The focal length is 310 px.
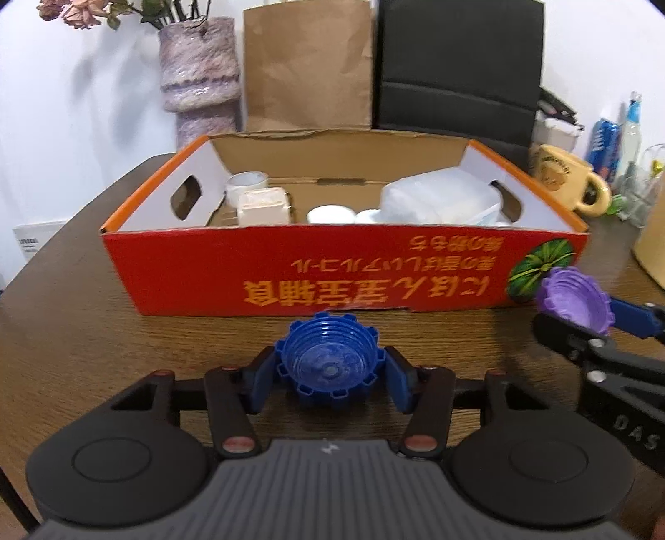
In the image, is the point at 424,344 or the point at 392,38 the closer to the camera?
the point at 424,344

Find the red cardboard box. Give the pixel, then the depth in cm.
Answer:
(266,270), 17.0 cm

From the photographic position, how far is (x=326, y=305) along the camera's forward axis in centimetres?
19.2

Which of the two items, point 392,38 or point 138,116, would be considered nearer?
point 392,38

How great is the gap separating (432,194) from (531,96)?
0.343 m

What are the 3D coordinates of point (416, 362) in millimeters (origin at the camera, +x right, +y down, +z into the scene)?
(50, 54, 173)

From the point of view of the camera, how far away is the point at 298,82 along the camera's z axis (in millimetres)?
417

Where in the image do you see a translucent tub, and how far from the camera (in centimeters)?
[442,199], 21.6 centimeters

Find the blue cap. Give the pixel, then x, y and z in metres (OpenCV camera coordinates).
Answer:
(329, 362), at (-0.002, 0.045, 0.149)

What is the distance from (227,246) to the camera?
6.21 inches

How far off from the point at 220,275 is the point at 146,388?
0.320ft

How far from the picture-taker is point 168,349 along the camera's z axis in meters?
0.174

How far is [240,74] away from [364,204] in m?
0.324

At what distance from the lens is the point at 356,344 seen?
15.4 centimetres

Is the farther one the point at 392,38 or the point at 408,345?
the point at 392,38

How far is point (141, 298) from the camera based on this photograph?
0.181m

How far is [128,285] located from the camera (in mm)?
172

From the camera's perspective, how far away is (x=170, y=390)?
0.079 m

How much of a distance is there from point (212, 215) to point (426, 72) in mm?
345

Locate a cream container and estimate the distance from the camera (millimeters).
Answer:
(263,206), 252 millimeters

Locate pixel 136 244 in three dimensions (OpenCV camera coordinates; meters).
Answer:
(-0.111, -0.015, 0.152)
